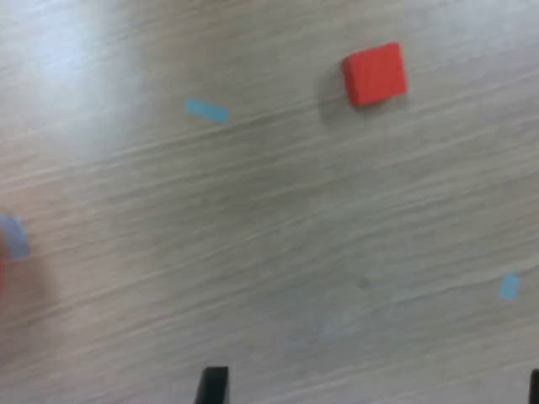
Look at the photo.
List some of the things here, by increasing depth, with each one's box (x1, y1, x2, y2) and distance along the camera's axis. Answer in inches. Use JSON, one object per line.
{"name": "red object", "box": [342, 42, 407, 105], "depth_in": 10.3}
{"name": "blue tape piece", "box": [185, 98, 228, 122], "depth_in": 11.2}
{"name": "blue tape piece", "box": [499, 274, 520, 300], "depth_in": 12.4}

